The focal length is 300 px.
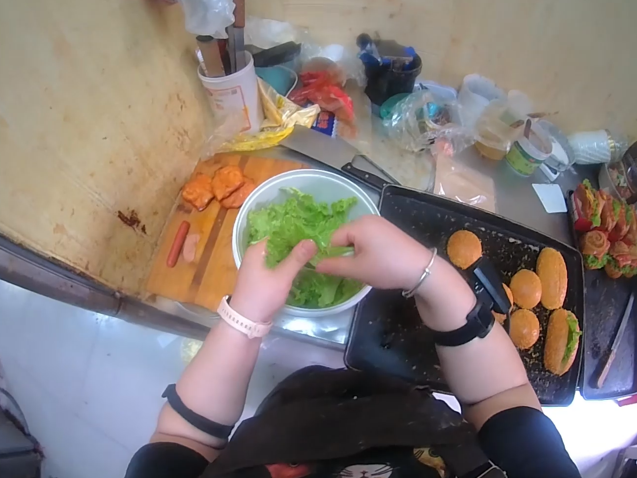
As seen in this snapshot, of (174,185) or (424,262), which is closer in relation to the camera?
(424,262)

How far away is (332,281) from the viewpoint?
471 mm

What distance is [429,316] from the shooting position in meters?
0.30

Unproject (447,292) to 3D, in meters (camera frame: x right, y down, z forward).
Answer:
(0.129, 0.050, 0.279)

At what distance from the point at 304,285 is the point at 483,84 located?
806 millimetres

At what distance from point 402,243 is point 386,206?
1.163ft

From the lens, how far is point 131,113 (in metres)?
0.43

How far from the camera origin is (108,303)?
18.30 inches

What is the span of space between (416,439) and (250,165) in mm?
637

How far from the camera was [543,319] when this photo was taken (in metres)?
0.55

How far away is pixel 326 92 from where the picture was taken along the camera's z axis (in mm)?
677

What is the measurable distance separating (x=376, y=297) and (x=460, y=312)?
30.1 cm

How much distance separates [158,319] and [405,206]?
0.64 meters

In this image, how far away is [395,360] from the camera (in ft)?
1.74

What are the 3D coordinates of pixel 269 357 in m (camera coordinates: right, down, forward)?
(-0.207, 0.510, 1.228)

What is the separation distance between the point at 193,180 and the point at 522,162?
85.8 cm

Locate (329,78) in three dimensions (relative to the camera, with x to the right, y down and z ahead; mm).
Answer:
(38, -426, 722)

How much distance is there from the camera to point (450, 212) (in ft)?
2.13

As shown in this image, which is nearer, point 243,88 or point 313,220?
point 313,220

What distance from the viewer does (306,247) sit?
1.063ft

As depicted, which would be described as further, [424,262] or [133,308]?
[133,308]

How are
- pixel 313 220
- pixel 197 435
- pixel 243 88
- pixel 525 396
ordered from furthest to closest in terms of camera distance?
pixel 243 88
pixel 313 220
pixel 197 435
pixel 525 396

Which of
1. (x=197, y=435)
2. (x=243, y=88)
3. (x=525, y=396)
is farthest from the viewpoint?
(x=243, y=88)
